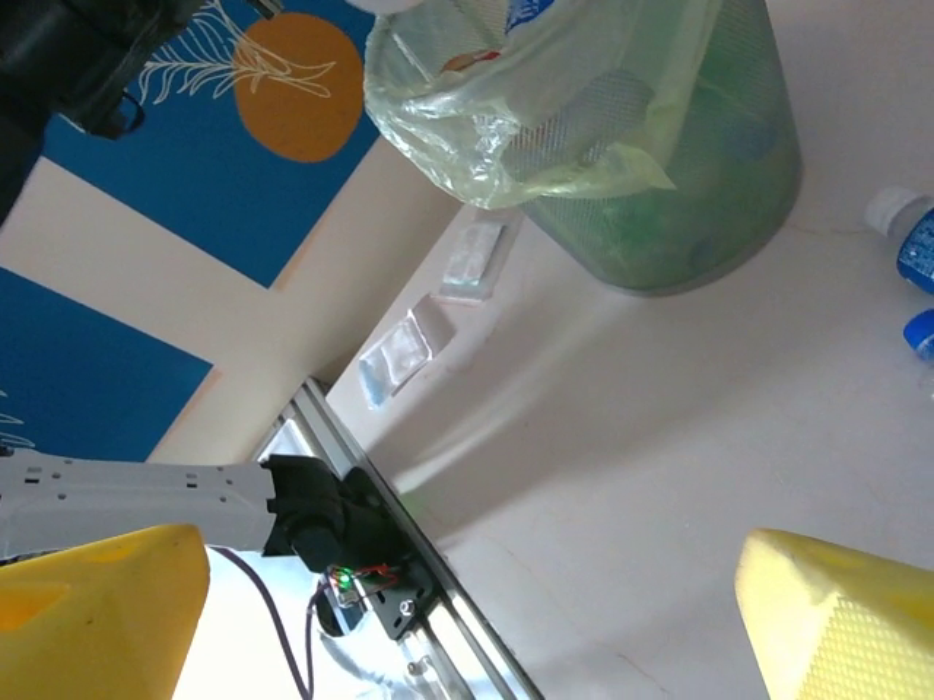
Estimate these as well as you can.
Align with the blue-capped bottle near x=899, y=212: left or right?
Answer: right
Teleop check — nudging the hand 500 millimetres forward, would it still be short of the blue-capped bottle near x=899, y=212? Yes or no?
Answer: no
